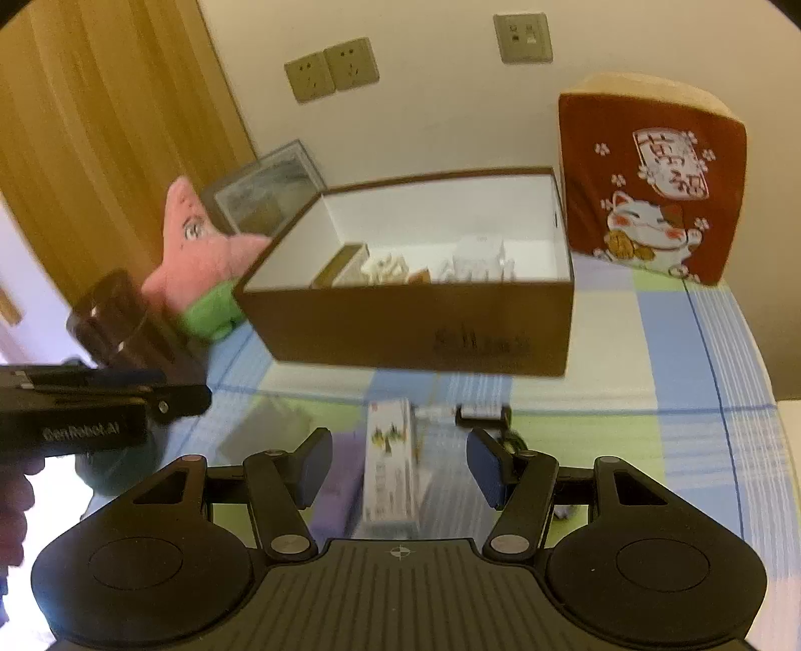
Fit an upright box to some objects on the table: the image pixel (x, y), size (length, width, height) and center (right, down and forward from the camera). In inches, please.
white rectangular box: [390, 497]; [5.0, 1.6, 1.5]; [-0.2, 4.6, 11.7] in

